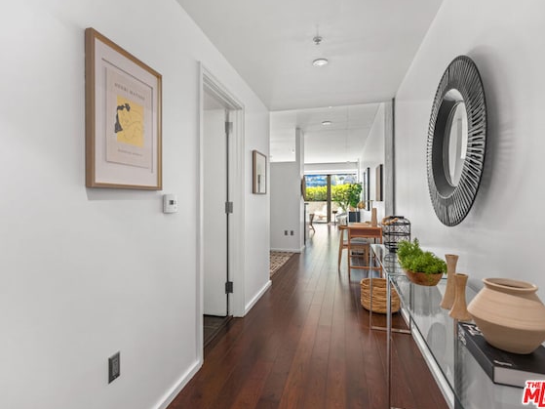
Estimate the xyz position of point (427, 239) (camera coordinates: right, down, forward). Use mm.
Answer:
(1157, 263, 2481)

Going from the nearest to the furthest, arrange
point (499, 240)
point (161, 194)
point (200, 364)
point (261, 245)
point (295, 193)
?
1. point (499, 240)
2. point (161, 194)
3. point (200, 364)
4. point (261, 245)
5. point (295, 193)

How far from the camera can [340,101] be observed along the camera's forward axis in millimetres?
4029

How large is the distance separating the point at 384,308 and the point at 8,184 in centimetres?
317

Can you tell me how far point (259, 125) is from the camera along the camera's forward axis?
3.91m

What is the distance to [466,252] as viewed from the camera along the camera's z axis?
1.73 metres

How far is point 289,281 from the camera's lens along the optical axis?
180 inches

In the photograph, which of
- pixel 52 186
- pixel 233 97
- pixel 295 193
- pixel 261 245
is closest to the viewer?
pixel 52 186

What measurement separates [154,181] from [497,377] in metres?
1.54

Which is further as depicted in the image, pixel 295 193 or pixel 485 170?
pixel 295 193

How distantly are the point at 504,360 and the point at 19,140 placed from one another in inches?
58.8

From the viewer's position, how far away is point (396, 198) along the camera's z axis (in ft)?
12.9

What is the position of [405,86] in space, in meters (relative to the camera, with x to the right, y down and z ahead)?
(1.30, -1.16, 3.25)

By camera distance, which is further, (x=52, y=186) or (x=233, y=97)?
(x=233, y=97)

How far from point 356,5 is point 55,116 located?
1850mm

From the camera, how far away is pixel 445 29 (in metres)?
2.02

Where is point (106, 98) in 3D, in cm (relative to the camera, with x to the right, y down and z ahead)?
(-69, -44, 132)

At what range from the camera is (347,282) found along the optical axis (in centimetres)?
450

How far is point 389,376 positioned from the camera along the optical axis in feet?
5.84

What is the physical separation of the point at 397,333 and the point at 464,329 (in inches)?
79.9

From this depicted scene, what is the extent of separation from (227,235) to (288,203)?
4106 millimetres

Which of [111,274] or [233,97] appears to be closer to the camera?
[111,274]

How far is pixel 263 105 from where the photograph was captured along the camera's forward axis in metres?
4.08
